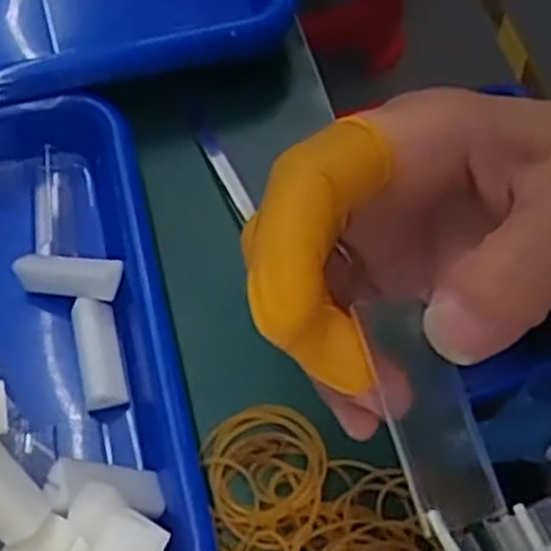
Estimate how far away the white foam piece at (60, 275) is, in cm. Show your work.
Edges: (12, 268), (122, 277)
Real size ≈ 4.8 cm
Size in pixels = √((122 − 12)² + (277 − 268)²) = 110 px
Focal length ≈ 860 px
Depth = focal length × real size ÷ size in pixels = 860 × 4.8 ÷ 110 = 37.5 cm
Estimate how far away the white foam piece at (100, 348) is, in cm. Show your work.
Edges: (89, 298), (108, 410)
Real size ≈ 4.8 cm
Size in pixels = √((108 − 89)² + (410 − 298)²) = 114 px
Depth = focal length × real size ÷ size in pixels = 860 × 4.8 ÷ 114 = 36.2 cm
